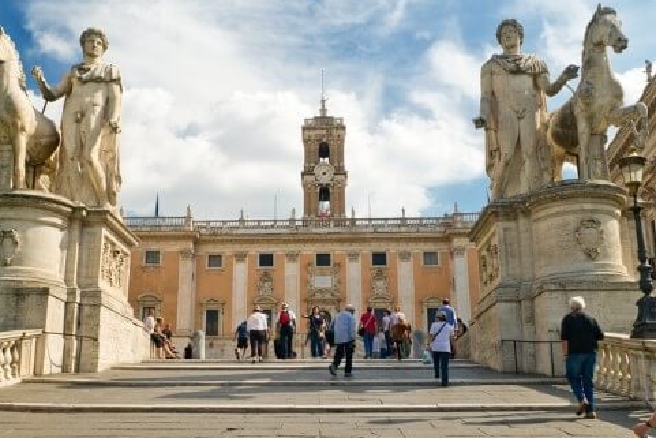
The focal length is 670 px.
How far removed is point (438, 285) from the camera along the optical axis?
172 ft

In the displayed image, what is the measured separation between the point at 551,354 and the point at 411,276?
137 feet

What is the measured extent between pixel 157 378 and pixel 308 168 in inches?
2263

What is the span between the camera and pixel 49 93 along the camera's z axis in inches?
551

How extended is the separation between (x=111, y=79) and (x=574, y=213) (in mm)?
9577

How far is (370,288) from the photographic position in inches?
2080

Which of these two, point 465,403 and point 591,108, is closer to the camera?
point 465,403

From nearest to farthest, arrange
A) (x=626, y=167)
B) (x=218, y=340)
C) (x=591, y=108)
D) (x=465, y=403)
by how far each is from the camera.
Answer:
(x=465, y=403) → (x=626, y=167) → (x=591, y=108) → (x=218, y=340)

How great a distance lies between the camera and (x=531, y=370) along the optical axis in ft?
38.7

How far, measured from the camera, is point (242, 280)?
52.9m

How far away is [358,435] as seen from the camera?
21.5ft

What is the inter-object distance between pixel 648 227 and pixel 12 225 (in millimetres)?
31174

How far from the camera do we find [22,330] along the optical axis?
35.7 ft

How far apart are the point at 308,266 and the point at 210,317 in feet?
28.5

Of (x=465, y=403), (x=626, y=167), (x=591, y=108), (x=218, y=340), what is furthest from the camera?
(x=218, y=340)

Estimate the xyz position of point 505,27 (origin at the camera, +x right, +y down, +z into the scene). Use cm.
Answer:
(380, -409, 1445)

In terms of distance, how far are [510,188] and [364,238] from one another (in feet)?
131

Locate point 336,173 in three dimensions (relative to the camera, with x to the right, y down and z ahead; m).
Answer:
(0.81, -4.51, 67.28)

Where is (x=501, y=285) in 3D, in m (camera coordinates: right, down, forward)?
(3.22, 1.24, 12.51)

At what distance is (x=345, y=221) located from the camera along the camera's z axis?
54684mm

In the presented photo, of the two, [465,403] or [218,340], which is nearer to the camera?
[465,403]

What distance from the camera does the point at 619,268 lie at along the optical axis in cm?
1162

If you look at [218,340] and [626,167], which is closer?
[626,167]
